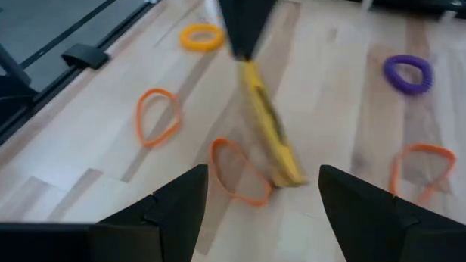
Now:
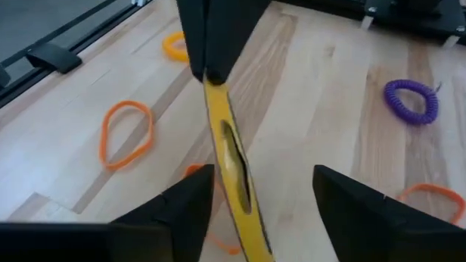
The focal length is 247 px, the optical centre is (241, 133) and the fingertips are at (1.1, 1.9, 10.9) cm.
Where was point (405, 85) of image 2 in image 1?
[402, 59]
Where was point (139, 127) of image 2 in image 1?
[167, 111]
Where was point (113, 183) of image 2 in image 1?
[152, 157]
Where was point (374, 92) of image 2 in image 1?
[374, 68]
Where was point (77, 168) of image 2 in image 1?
[120, 146]
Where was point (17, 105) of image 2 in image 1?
[61, 99]
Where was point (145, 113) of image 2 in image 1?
[171, 99]
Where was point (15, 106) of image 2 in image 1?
[59, 100]
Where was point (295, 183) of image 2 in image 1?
[306, 151]
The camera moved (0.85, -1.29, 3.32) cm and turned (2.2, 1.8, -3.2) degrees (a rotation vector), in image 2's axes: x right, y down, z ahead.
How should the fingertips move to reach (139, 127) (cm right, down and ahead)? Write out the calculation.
Same point in image 1: (167, 111)
Lens distortion: small
Corrected for the turn = (167, 111) rotated by (-2.2, -1.8, 3.2) degrees = (160, 116)
Parallax in x = 160 - 139 = 21 px
Pixels from centre = 160 - 241 = -81 px
Depth = (focal length * move right - pixels from centre * move ahead) / parallax = (247 * 0.85 - (-81) * 3.32) / 21 = (209.95 - (-268.92)) / 21 = 478.87 / 21 = 22.8 cm
Right of the camera = (x - centre x) * depth / focal length = (139 - 241) * 22.8 / 247 = -9.4 cm
Down from the camera = (y - centre y) * depth / focal length = (127 - 133) * 22.8 / 247 = -0.6 cm
From the fingertips = (right, down, depth) - fingertips = (-9.4, -0.6, 22.8) - (1.1, 1.9, 10.9) = (-10.5, -2.5, 11.9) cm
Between the fingers? no
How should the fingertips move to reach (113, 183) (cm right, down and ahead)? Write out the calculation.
Same point in image 1: (152, 157)
Lens distortion: small
Corrected for the turn = (152, 157) rotated by (-2.2, -1.8, 3.2) degrees = (141, 162)
Parallax in x = 141 - 113 = 28 px
Pixels from centre = 141 - 241 = -100 px
Depth = (focal length * move right - pixels from centre * move ahead) / parallax = (247 * 0.85 - (-100) * 3.32) / 28 = (209.95 - (-332)) / 28 = 541.95 / 28 = 19.4 cm
Right of the camera = (x - centre x) * depth / focal length = (113 - 241) * 19.4 / 247 = -10.1 cm
Down from the camera = (y - centre y) * depth / focal length = (183 - 133) * 19.4 / 247 = 3.9 cm
From the fingertips = (right, down, depth) - fingertips = (-10.1, 3.9, 19.4) - (1.1, 1.9, 10.9) = (-11.2, 2.0, 8.5) cm
Between the fingers? no
